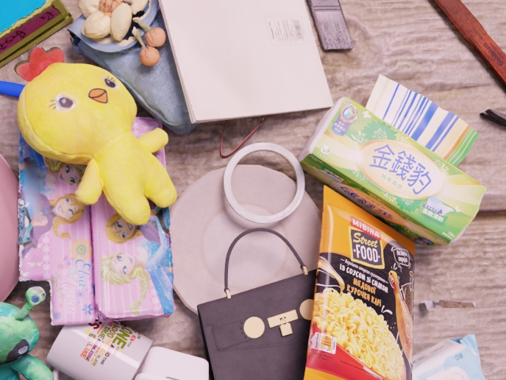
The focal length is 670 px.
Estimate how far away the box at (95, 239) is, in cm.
73.1
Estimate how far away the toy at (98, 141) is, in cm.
70.0
